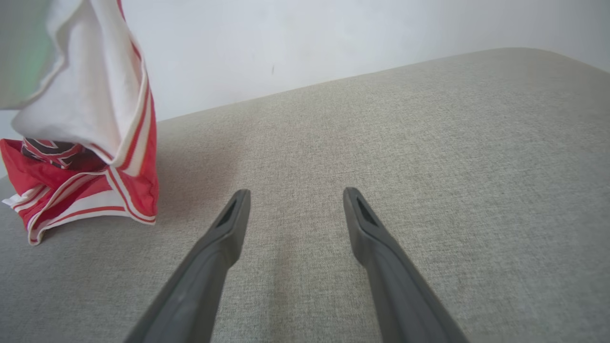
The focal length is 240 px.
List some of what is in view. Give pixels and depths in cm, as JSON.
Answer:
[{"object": "garment", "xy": [95, 95], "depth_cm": 11.8}]

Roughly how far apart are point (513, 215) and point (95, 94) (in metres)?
0.24

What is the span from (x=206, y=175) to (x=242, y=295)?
12.7 centimetres

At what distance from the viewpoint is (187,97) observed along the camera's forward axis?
55.3 cm

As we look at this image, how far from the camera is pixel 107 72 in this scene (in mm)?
118

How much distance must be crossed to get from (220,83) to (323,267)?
527mm

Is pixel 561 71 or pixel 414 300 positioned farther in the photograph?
pixel 561 71

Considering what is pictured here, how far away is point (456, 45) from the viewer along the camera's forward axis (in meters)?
0.46

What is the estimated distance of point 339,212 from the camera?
6.38 inches

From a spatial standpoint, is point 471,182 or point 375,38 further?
point 375,38

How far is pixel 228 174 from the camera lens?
8.46 inches

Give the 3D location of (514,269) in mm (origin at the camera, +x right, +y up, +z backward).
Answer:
(108, -42, -117)

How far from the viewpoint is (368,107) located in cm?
25.4

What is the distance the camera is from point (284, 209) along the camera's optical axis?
17.2cm

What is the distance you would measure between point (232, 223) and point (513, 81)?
317mm

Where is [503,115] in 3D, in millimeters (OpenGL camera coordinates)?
(173, 65, -199)

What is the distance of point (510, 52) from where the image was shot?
1.006 feet

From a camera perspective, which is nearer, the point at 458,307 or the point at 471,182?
the point at 458,307
